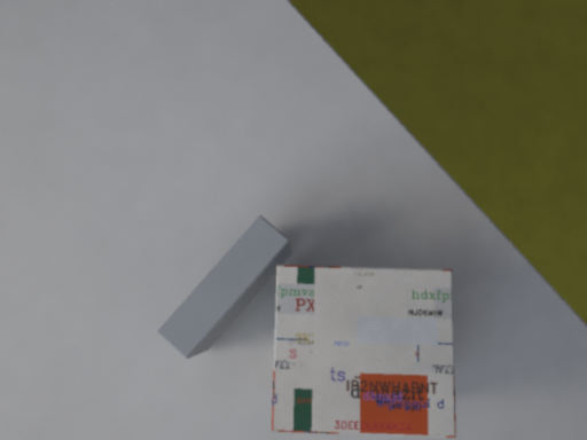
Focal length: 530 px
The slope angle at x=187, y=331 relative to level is 0 degrees.
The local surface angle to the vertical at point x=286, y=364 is 90 degrees.
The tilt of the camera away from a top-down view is 10 degrees.
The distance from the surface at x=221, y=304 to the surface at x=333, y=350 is 0.068 m.
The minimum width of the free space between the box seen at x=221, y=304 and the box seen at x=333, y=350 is 0.006 m.
